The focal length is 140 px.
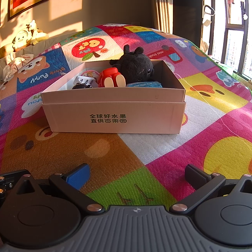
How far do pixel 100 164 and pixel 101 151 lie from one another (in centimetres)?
2.0

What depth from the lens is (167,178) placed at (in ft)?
0.466

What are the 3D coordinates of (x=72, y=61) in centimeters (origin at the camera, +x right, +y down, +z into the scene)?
(-19.1, -22.9, 45.0)

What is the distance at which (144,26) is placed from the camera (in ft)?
3.671

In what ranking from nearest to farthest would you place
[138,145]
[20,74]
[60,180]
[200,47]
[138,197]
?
[60,180] → [138,197] → [138,145] → [20,74] → [200,47]

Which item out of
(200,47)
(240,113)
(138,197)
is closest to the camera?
(138,197)

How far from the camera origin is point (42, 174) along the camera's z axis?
151mm

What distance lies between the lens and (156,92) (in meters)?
0.164

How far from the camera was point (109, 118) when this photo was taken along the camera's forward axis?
0.624 ft

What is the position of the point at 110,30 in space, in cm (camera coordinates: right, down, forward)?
(-7.6, -41.3, 53.0)

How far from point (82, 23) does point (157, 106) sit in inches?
58.41

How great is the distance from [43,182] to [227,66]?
10.341ft

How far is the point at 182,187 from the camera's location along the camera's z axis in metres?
0.131

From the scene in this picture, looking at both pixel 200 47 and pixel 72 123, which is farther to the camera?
pixel 200 47

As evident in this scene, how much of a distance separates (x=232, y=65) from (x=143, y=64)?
3117 mm

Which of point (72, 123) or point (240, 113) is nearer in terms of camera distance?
point (72, 123)

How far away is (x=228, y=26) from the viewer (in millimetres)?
1924

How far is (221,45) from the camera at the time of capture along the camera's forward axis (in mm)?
2357

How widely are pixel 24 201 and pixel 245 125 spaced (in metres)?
0.312

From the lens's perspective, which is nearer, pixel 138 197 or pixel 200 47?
pixel 138 197

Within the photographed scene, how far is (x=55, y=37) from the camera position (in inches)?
41.01

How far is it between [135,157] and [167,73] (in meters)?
0.178

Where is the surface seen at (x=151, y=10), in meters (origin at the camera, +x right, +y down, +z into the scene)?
(0.204, -1.075, 1.016)
